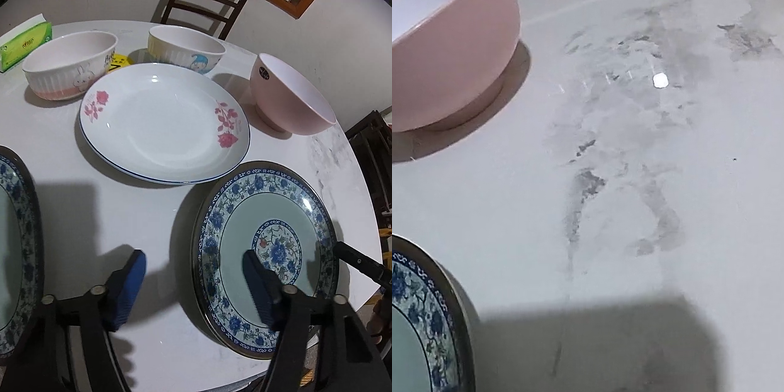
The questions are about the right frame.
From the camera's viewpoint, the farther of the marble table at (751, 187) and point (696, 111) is point (696, 111).
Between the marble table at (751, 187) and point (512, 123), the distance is 14 centimeters.
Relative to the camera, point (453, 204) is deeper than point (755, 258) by 6 centimeters.
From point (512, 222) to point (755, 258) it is 11 centimeters.
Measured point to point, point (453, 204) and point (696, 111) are 14 centimeters apart.
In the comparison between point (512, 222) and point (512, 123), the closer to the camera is point (512, 222).
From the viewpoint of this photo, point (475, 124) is 24 centimeters away.
